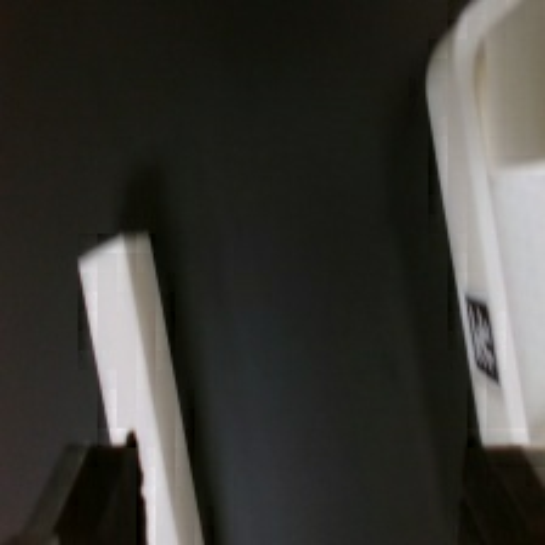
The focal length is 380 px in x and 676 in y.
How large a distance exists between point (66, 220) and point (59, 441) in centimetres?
6.3

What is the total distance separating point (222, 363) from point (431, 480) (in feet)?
0.354

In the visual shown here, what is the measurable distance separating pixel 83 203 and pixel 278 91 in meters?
0.100

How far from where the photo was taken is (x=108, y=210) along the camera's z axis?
189mm

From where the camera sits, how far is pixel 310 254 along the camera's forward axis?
188 mm

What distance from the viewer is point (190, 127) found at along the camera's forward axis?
0.187m

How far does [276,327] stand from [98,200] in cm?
9.4

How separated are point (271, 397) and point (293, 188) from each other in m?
0.059

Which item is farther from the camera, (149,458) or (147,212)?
(147,212)

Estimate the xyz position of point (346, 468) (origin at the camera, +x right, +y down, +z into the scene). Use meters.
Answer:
(0.035, 0.056, 0.191)

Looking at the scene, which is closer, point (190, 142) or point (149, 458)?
point (149, 458)

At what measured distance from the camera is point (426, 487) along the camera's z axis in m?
0.190

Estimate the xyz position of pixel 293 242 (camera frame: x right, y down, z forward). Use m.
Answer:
(0.008, -0.007, 0.188)

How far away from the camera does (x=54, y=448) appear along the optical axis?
194 mm

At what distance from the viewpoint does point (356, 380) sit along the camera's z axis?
18.9 centimetres

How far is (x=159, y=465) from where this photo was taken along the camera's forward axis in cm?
16.6

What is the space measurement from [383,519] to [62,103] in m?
0.195

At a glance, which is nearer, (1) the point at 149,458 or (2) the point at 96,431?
(1) the point at 149,458

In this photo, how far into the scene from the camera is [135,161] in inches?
7.40

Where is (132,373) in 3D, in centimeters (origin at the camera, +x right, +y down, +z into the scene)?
(-6.1, 2.5, 16.4)

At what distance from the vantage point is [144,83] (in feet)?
0.612
